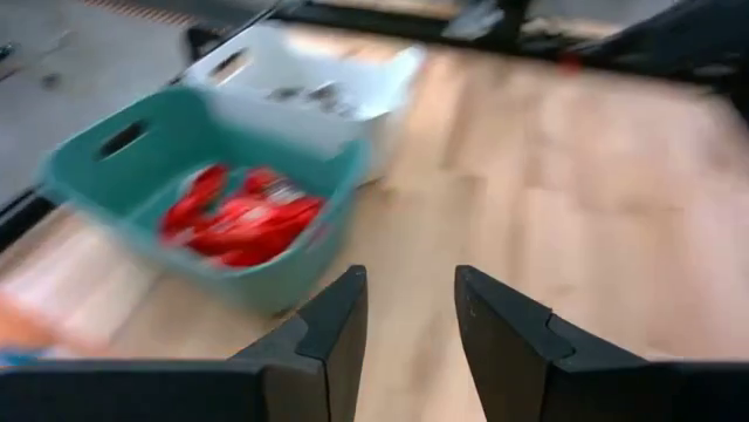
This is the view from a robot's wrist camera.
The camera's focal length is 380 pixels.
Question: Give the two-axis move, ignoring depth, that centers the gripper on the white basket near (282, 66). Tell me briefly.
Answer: Shift 12.2 cm left and 6.7 cm up.

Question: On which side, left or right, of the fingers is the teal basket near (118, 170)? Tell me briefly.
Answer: Left, I think.

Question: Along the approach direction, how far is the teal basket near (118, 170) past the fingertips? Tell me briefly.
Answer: 20.4 cm more.

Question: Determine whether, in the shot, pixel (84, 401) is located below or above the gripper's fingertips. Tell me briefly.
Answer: Pixel (84, 401) appears below the gripper's fingertips in the shot.

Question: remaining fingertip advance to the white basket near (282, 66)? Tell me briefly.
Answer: I'd say 37.4 cm.

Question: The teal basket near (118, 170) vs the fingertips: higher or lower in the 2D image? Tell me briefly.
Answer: In the 2D image, the teal basket near (118, 170) appears higher than the fingertips.

